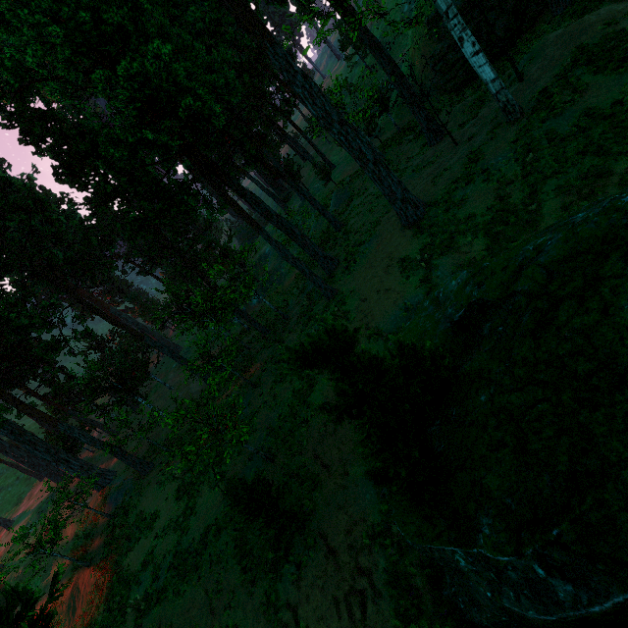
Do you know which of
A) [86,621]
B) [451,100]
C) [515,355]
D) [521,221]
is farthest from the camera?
[451,100]

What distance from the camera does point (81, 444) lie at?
35.3 meters

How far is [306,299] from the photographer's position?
2286 cm

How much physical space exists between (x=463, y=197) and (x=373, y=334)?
7.94 m

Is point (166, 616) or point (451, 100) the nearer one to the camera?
point (166, 616)

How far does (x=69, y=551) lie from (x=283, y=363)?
2617 cm

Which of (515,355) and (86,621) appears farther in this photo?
(86,621)

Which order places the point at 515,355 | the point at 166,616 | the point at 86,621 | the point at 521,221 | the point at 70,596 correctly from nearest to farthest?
the point at 515,355 < the point at 521,221 < the point at 166,616 < the point at 86,621 < the point at 70,596

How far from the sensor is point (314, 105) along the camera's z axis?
1455 centimetres

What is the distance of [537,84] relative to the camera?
16219 millimetres

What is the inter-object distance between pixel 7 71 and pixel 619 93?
29.5 m

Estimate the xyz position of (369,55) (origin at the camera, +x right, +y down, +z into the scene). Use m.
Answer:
(9.56, -44.59, 54.16)

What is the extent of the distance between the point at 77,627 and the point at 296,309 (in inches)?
984

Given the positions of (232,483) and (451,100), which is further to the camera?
(451,100)

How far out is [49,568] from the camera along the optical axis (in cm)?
2814

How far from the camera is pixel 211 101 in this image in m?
14.0

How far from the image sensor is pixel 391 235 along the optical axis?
61.0 feet

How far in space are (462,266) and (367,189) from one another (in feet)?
57.4

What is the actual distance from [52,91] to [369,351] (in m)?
17.0

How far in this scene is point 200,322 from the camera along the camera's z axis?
96.7ft

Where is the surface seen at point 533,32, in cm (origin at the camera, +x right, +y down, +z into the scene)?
(1559, -1999, 2233)

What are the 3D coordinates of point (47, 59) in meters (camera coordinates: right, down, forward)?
(-9.91, -9.47, 11.68)

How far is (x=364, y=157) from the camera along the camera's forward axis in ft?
51.3
